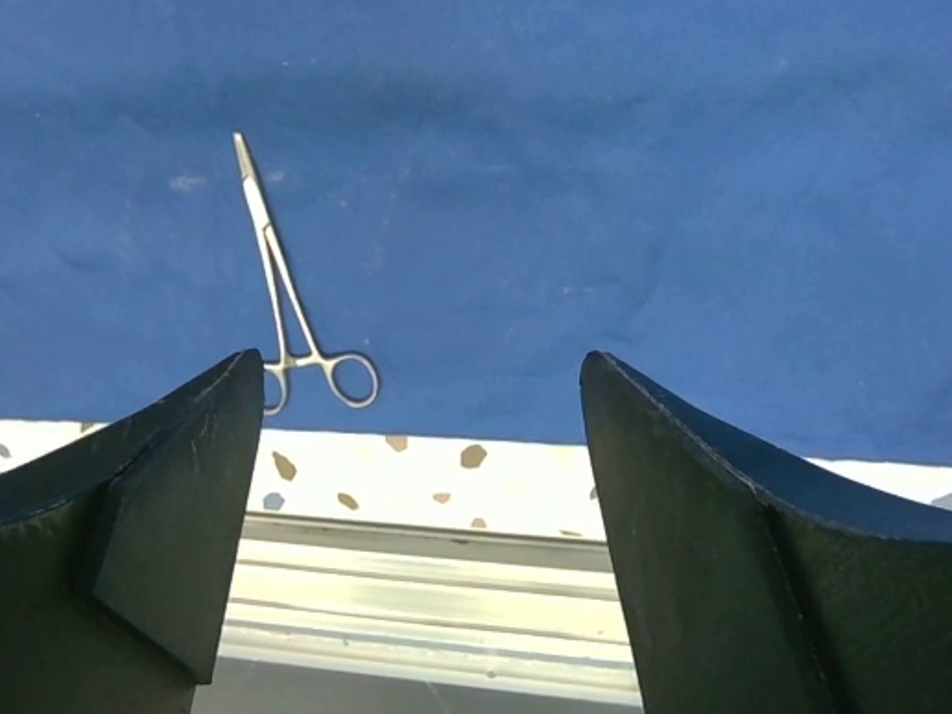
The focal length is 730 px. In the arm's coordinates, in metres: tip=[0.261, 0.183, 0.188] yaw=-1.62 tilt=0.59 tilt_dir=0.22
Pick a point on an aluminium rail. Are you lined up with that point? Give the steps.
Aluminium rail: pixel (432, 585)
Going straight down, the gripper lands at: (497, 205)
Offset right in the picture ≈ -0.030 m
Offset up in the picture ≈ -0.218 m
Picture right, in the arm's axes = (cos(yaw), sin(yaw)) = (cos(-1.62), sin(-1.62)) = (-0.049, -0.999)
Picture up, in the arm's axes = (-sin(yaw), cos(yaw)) = (0.999, -0.049)
Move = offset right × picture right + offset up × picture up = -0.030 × (-0.049, -0.999) + (-0.218) × (0.999, -0.049) = (-0.216, 0.041) m
Goal = tip + move = (0.261, 0.183) + (-0.216, 0.041) = (0.045, 0.224) m
Distance to move = √((-0.216)² + 0.041²) = 0.220 m
Lined up (within 0.02 m)? 0.220 ≥ 0.02, so no
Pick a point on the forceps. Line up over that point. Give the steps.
Forceps: pixel (285, 290)
Going straight down, the gripper lands at: (497, 205)
Offset right in the picture ≈ -0.100 m
Offset up in the picture ≈ -0.045 m
Picture right, in the arm's axes = (cos(yaw), sin(yaw)) = (cos(-1.62), sin(-1.62)) = (-0.049, -0.999)
Picture up, in the arm's axes = (-sin(yaw), cos(yaw)) = (0.999, -0.049)
Move = offset right × picture right + offset up × picture up = -0.100 × (-0.049, -0.999) + (-0.045) × (0.999, -0.049) = (-0.040, 0.102) m
Goal = tip + move = (0.261, 0.183) + (-0.040, 0.102) = (0.221, 0.285) m
Distance to move = √((-0.040)² + 0.102²) = 0.110 m
Already lined up (within 0.02 m)? 0.110 ≥ 0.02, so no
